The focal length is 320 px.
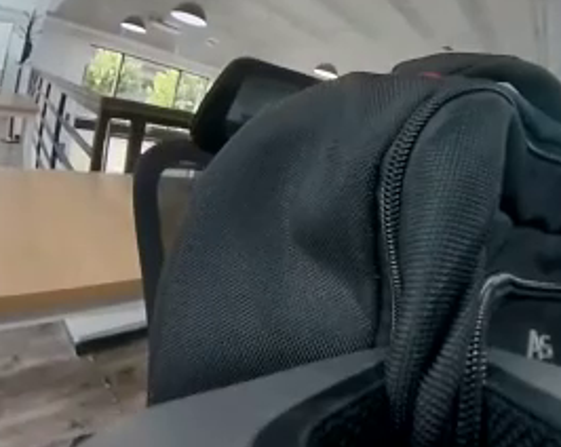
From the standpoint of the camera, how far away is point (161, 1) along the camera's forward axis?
6.360 m

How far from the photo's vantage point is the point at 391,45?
5.916 metres

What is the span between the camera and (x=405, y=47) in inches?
226.20

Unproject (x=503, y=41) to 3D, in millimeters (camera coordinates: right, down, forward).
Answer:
(3488, -3184, 3934)

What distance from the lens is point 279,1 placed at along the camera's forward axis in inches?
215.78

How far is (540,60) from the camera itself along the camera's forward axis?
11.825ft

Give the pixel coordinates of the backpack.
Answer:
(382, 224)

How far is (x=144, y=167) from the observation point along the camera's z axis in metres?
0.555

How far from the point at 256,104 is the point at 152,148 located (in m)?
0.186

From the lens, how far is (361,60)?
6.345 m

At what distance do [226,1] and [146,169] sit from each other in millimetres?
6875

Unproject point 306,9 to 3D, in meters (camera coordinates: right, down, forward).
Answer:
(0.202, -4.094, 5.589)

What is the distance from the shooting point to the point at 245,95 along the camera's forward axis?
0.502 m
